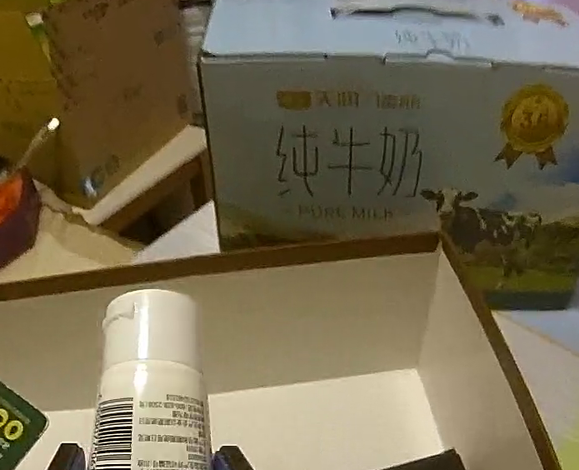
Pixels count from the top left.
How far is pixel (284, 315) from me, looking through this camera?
Looks like 14.3 inches.
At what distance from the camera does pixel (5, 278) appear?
Approximately 35.5 inches.
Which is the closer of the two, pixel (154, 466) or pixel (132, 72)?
Pixel (154, 466) is in front.
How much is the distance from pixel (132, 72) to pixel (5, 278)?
It's about 18.9 inches.
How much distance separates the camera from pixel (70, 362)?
About 14.1 inches.
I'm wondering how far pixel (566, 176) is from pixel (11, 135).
Close to 38.8 inches.
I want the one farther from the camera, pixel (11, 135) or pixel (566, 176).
My answer is pixel (11, 135).
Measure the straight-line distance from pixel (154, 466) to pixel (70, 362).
10.3 inches
